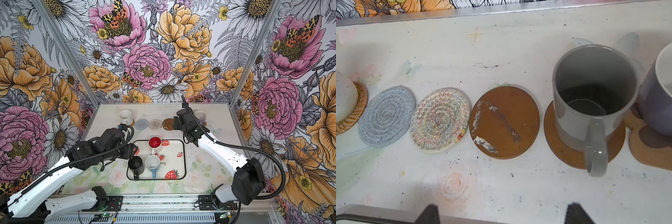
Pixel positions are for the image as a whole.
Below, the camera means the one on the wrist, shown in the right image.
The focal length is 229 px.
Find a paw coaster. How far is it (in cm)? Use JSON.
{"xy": [669, 159], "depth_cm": 28.7}
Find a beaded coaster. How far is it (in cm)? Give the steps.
Location: (439, 121)
Endpoints: (435, 151), (443, 88)
Span in the image = sqrt((443 - 435)**2 + (151 - 88)**2) = 64 px
Actual span ~ 10.3 cm
Depth = focal length * actual span / span in the image = 229 * 10.3 / 64 = 36.9 cm
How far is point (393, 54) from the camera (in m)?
0.488
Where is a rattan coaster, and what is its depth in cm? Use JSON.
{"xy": [351, 121], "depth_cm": 42.1}
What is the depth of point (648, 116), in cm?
29.4
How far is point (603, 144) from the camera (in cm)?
21.0
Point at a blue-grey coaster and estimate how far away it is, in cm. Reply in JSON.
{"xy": [387, 115], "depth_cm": 40.7}
